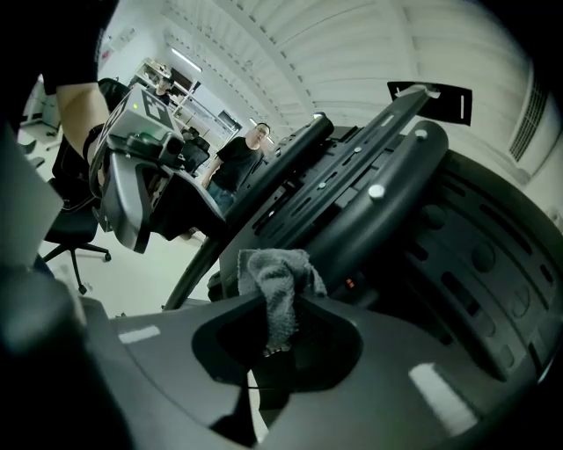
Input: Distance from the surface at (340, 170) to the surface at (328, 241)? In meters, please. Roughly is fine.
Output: ~0.13 m
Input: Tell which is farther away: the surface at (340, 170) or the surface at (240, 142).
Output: the surface at (240, 142)
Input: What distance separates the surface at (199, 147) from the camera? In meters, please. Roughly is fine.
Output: ~2.03 m
